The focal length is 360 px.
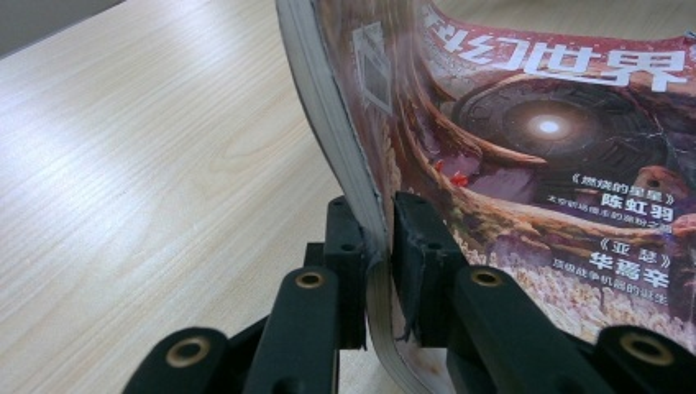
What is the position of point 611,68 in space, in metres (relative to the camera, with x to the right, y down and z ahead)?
(0.161, -0.079, 0.216)

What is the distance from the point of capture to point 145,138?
0.822ft

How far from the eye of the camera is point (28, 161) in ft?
0.820

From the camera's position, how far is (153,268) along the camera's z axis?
179 mm

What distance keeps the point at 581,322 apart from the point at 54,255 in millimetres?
249

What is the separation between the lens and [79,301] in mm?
172

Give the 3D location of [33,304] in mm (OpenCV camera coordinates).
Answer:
(-155, 53, 175)

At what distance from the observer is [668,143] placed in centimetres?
17.5

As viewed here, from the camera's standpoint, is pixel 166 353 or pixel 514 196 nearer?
pixel 166 353

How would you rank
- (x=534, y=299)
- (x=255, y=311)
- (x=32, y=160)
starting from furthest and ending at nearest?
(x=32, y=160), (x=255, y=311), (x=534, y=299)

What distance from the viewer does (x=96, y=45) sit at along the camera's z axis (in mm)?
362

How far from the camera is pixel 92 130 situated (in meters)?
0.265

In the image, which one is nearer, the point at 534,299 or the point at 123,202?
the point at 534,299

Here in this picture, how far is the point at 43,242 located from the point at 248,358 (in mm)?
206

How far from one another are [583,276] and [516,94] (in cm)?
12.3

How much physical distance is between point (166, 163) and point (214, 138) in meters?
0.034

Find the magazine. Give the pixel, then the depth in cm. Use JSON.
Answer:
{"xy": [527, 148], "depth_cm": 18.8}

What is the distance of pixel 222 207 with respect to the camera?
199 mm
